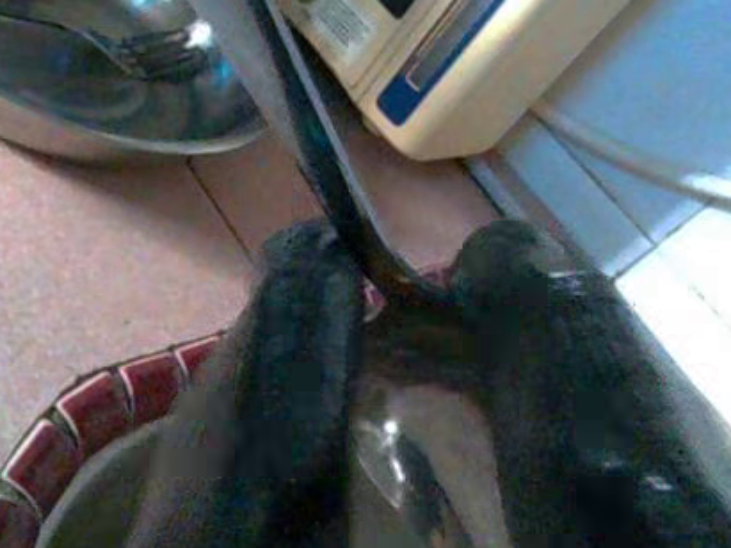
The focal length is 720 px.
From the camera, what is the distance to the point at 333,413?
0.065 meters

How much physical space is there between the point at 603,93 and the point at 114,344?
32.3 centimetres

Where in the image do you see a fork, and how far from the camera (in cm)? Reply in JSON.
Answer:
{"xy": [144, 56], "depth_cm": 27.0}

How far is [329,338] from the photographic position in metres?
0.072

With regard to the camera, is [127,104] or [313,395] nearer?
[313,395]

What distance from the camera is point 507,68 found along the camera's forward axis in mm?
304

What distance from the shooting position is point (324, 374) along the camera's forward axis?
6.8 cm

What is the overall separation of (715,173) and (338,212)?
35.7cm

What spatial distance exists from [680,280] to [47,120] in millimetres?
342

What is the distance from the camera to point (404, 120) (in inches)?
12.52

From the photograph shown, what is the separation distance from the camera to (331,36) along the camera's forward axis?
1.073 ft

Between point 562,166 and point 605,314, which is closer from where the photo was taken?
point 605,314

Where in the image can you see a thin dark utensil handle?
(262, 61)

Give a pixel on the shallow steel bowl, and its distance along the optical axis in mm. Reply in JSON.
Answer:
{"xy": [13, 8], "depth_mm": 243}

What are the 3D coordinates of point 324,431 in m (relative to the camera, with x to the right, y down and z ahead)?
(-0.004, 0.014, 0.064)

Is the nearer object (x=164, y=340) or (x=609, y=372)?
(x=609, y=372)

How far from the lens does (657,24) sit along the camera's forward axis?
0.389 meters

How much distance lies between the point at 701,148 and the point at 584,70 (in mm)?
79

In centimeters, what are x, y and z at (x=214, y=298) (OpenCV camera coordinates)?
(-4.9, 0.7, 23.0)

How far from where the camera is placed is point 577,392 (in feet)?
0.210
